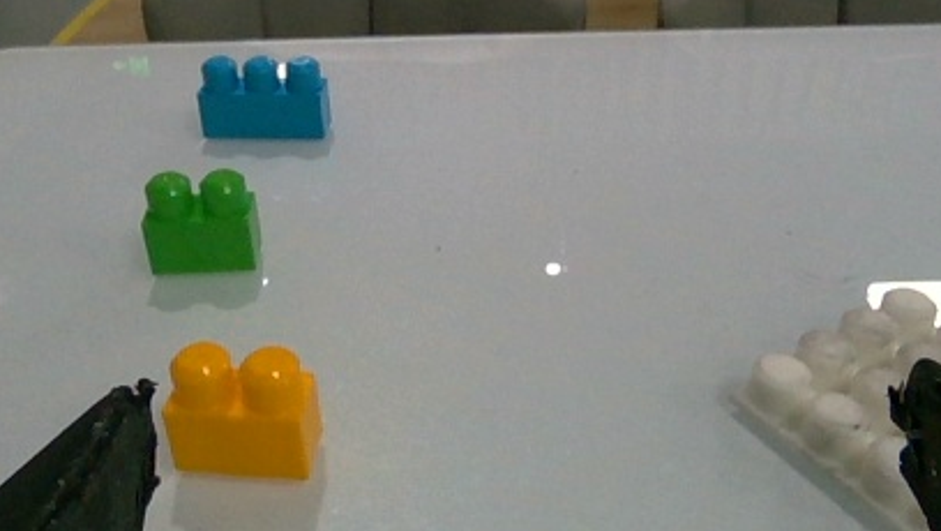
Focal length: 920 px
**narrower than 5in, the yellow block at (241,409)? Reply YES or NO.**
YES

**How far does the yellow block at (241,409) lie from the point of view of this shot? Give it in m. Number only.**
0.398

